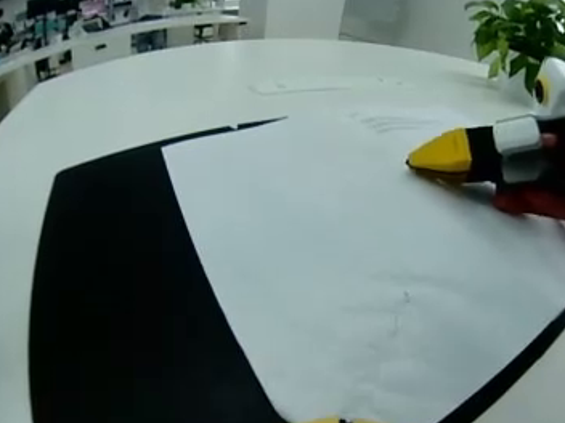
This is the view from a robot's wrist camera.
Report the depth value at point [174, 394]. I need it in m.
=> 0.121 meters.
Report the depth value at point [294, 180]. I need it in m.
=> 0.250 meters.
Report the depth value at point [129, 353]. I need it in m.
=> 0.136 meters.
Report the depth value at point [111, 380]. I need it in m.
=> 0.123 meters.
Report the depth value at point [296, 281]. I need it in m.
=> 0.170 meters.
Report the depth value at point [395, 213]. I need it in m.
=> 0.215 meters.
